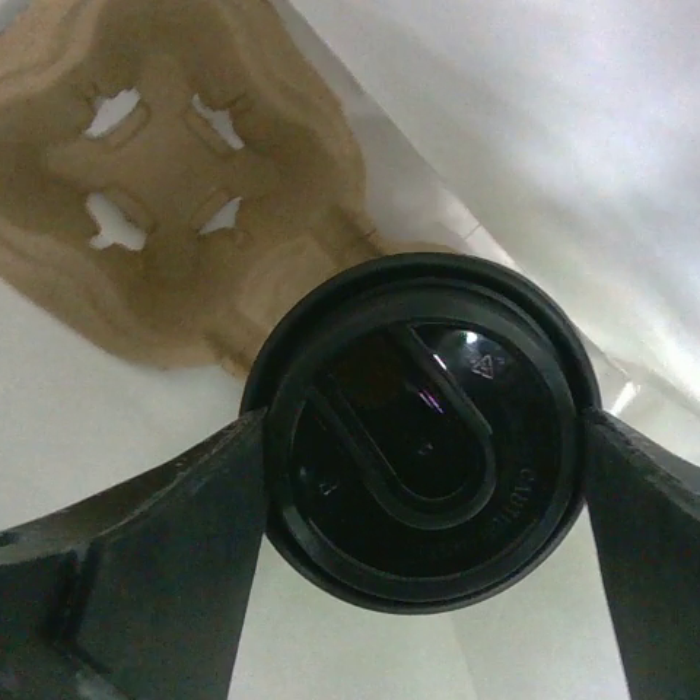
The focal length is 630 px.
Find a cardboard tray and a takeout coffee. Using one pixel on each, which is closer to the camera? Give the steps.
Cardboard tray: pixel (150, 190), depth ~ 21.9 cm
Takeout coffee: pixel (414, 423), depth ~ 14.2 cm
Comparison: 14.2 < 21.9
Closer to the camera: takeout coffee
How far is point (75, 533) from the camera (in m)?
0.077
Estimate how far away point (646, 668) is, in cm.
10.3
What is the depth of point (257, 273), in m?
0.233
